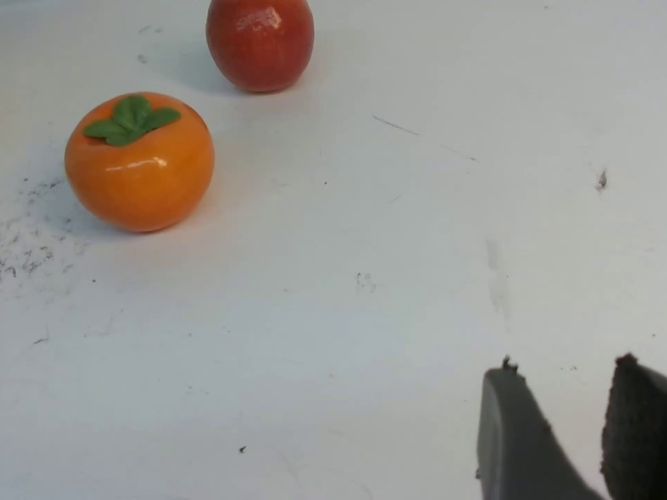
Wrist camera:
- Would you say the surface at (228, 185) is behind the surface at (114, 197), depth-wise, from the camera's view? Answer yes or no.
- Yes
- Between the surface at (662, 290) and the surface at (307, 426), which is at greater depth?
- The surface at (662, 290)
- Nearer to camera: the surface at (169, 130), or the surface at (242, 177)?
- The surface at (169, 130)
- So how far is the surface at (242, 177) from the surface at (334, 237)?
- Around 9.0 cm
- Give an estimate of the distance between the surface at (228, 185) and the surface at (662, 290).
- Around 25.4 cm
